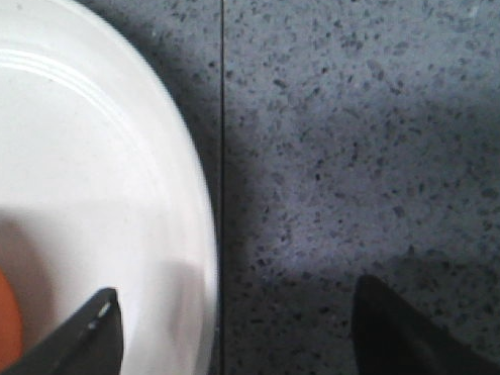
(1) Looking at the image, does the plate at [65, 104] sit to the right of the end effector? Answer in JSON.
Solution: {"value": false}
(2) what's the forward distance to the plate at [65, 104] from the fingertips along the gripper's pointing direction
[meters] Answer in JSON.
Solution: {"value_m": 0.067}
